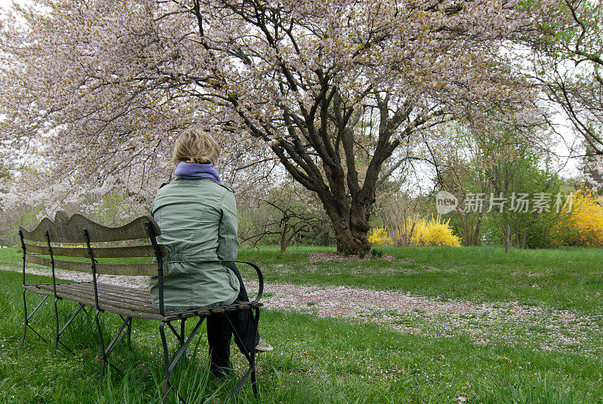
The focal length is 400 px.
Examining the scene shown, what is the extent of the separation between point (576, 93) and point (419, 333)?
304 inches

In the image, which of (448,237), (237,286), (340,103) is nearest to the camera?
(237,286)

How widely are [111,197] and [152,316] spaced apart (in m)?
18.4

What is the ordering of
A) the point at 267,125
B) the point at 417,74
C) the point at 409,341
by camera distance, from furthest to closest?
the point at 267,125 → the point at 417,74 → the point at 409,341

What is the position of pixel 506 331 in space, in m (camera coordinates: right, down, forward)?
(2.78, 1.75, 5.37)

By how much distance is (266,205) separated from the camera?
21797mm

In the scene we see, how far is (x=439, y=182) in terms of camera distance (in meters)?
14.9

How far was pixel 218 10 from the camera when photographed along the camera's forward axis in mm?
9891

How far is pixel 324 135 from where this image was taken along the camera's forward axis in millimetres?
13266

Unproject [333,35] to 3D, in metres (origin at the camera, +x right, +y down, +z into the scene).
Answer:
(0.68, -3.55, 8.42)

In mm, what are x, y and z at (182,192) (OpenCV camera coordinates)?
(-774, -61, 2580)

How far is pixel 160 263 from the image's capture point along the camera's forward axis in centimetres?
221

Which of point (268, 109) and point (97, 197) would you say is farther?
point (97, 197)

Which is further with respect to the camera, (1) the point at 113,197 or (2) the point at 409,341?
(1) the point at 113,197

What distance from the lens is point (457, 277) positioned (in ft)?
31.8

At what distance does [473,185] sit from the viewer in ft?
60.2

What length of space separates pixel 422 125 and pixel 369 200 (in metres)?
3.22

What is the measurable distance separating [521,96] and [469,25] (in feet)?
6.83

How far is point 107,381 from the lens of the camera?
2.32 meters

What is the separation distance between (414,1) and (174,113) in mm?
6117

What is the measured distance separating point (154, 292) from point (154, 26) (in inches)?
325

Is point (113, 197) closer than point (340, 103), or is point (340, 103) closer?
point (340, 103)

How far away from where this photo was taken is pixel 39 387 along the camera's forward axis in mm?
2369
